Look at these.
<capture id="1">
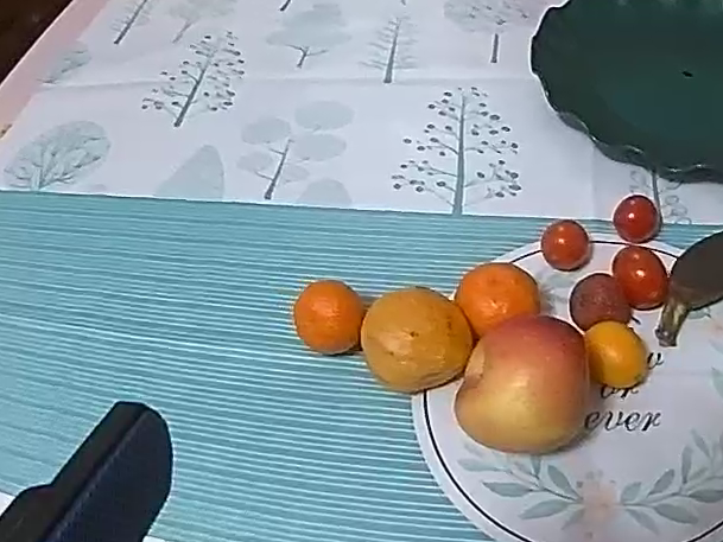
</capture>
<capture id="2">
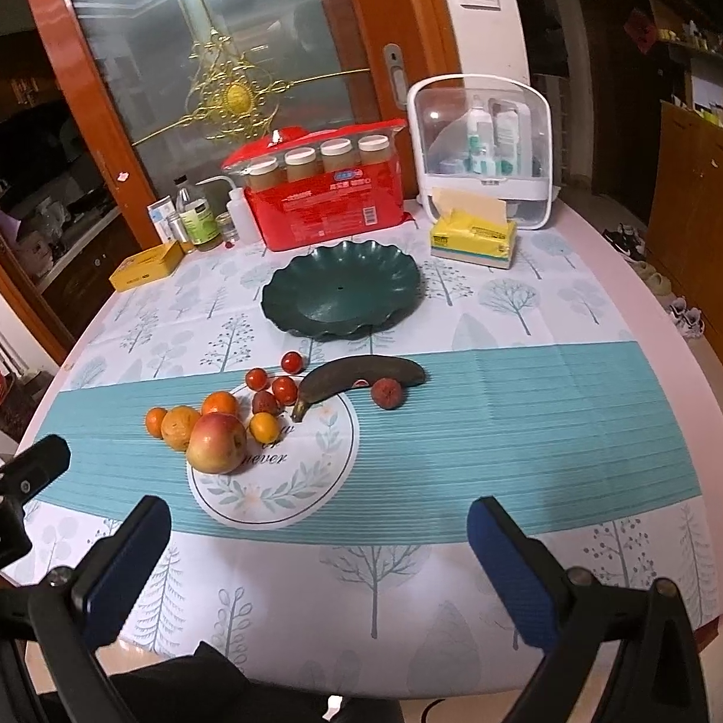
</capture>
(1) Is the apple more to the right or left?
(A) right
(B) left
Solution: B
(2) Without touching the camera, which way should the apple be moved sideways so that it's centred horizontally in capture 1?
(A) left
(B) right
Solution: A
